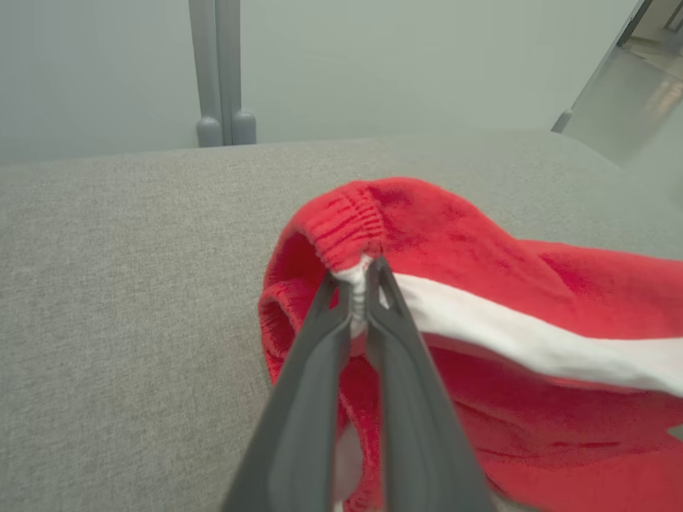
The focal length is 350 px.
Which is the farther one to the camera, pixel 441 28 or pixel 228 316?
pixel 441 28

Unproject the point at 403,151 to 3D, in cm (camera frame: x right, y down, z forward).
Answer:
(7.1, -11.9, 38.9)

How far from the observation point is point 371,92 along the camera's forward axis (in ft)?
2.294

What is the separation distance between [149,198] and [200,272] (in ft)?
0.295

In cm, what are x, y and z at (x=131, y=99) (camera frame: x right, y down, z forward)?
(-32.4, -24.3, 52.7)

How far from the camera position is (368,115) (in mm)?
740

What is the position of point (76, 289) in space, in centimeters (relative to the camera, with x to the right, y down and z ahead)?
(-15.3, 1.9, 20.0)

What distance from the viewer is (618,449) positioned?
191 mm

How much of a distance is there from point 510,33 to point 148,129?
2.473ft

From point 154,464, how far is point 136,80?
55.2cm

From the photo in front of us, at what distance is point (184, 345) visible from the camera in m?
0.189

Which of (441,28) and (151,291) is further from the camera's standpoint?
(441,28)

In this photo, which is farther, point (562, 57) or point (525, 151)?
point (562, 57)

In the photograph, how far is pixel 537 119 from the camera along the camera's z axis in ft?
3.180

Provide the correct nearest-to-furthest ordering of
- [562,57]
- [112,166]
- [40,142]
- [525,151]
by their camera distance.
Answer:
[112,166]
[525,151]
[40,142]
[562,57]

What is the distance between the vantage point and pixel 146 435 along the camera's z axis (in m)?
0.159

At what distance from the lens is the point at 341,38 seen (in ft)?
1.948

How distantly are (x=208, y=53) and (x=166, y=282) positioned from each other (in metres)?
0.466

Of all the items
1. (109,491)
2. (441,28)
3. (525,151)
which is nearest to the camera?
(109,491)

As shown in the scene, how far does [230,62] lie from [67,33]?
8.53 inches

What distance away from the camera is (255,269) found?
23.0 cm

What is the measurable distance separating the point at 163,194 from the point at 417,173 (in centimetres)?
23.6

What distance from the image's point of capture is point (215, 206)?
267 millimetres
